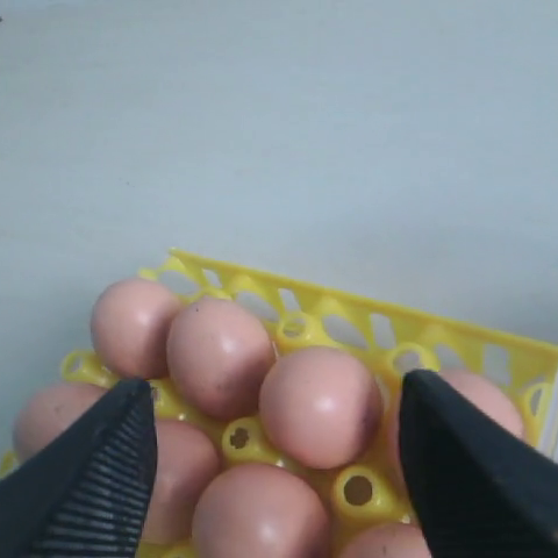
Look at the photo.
In this picture, the yellow tray at (408,348) is left of the gripper or right?
Answer:
Right.
Would the hand remain short of the yellow tray at (408,348) following a 5.2 cm forward move along its axis?
Answer:
yes
How much should the claw move across and up or down to aim at the brown egg at (259,512) (centimetres)?
Answer:
About 0.4 cm to the left and 6.3 cm down.
Determine the axial distance between the fingertips and the brown egg at (259,512). (in centimetres)
Answer:
I'd say 3.9 cm.
